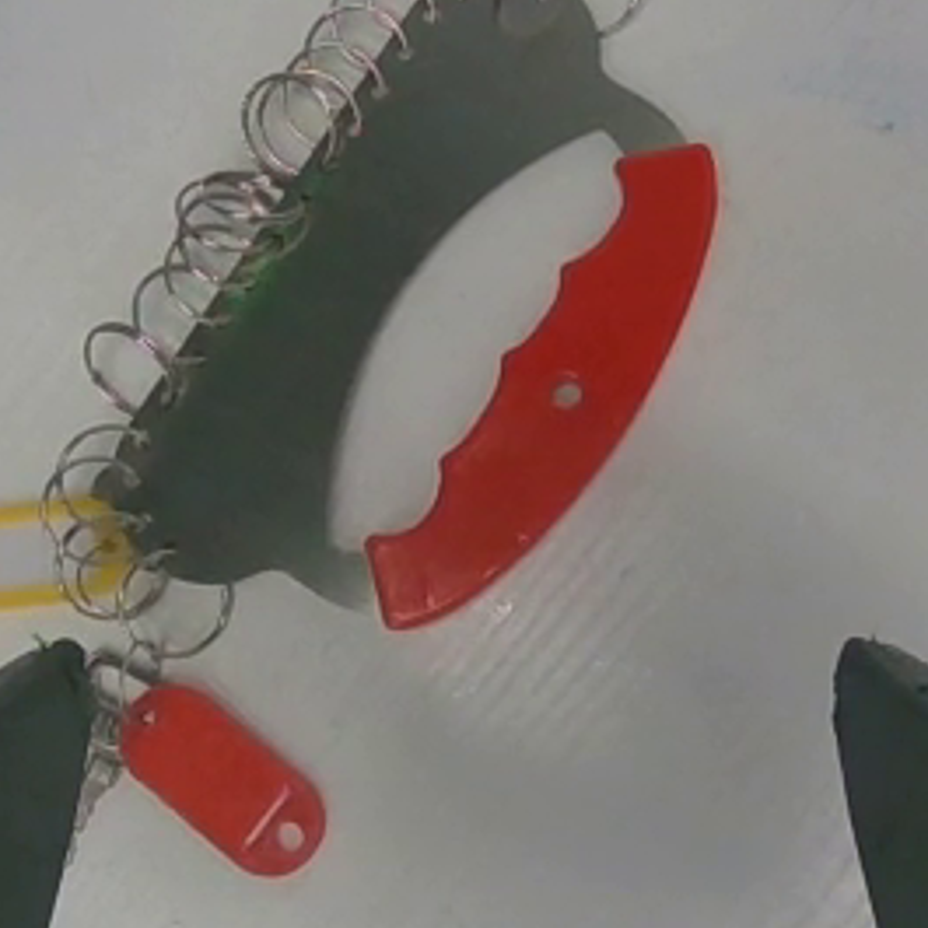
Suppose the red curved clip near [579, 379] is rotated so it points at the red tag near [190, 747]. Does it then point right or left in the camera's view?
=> Left.
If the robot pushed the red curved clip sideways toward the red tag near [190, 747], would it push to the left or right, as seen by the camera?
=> Left.
